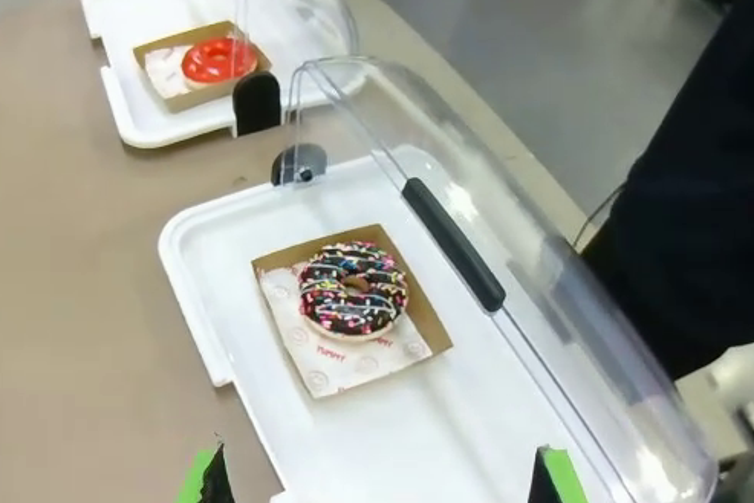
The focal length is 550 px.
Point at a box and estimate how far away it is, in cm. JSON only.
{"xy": [335, 379], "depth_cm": 45.3}
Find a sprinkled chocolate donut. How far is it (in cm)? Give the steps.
Location: (357, 265)
Edges: (300, 290), (407, 290)
Size in pixels = 407 - 300 = 107 px
Actual size ≈ 9.1 cm
Distance = focal length × actual size / size in pixels = 550 × 9.1 / 107 = 46.8 cm
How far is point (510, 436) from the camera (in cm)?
45.2
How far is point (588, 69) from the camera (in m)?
2.49
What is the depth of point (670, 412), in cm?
28.6
